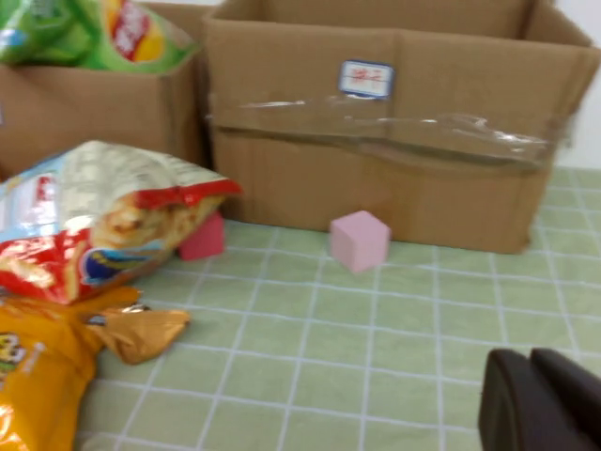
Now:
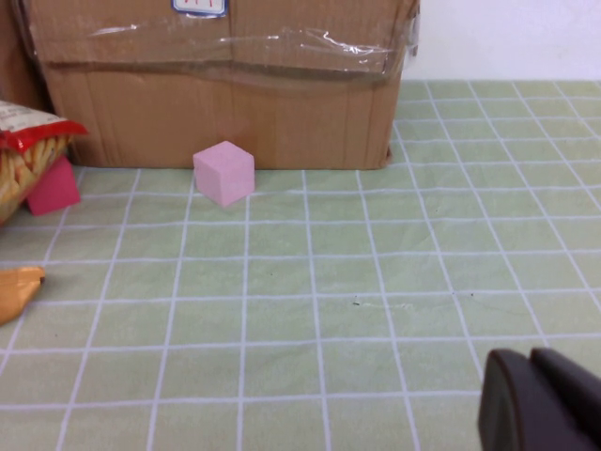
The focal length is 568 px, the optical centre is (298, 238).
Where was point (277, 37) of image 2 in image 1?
[433, 121]
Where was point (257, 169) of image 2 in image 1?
[390, 240]
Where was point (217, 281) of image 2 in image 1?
[342, 348]
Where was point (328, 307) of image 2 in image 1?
[453, 394]
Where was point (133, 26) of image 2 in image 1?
[300, 102]
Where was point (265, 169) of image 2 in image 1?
[397, 241]
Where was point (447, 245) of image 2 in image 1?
[587, 347]
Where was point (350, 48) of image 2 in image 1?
[506, 136]
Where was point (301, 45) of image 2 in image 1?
[456, 130]
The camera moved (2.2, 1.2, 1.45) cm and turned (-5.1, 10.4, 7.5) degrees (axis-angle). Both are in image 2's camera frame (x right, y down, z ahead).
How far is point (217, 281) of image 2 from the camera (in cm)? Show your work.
In image 1: (342, 348)
Lens distortion: small
With the camera's turn undone = (342, 348) rotated by (5.1, -10.4, -7.5) degrees = (249, 296)
Shift in x = 249 − 217 = 32 px
Pixels from centre = 249 − 298 = -49 px
Depth = (focal length × move right − pixels from centre × move ahead) / shift = (568 × 2.2 − (-49) × 1.45) / 32 = (1249.6 − (-71.05)) / 32 = 1320.65 / 32 = 41.3 cm
